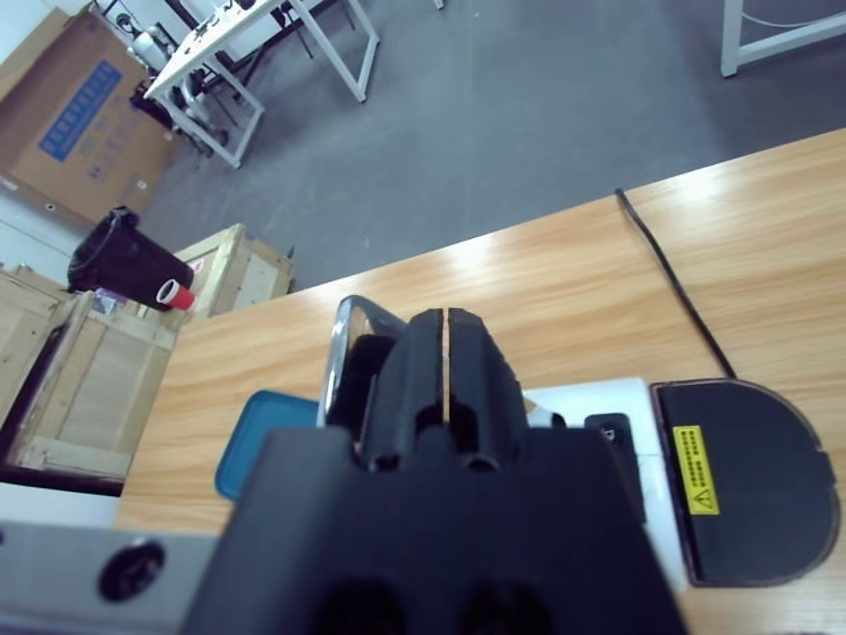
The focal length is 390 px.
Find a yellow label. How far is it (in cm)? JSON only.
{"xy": [694, 466], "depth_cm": 21.0}
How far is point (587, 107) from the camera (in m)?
1.69
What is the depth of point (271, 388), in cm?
67.0
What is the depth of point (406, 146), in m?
2.24
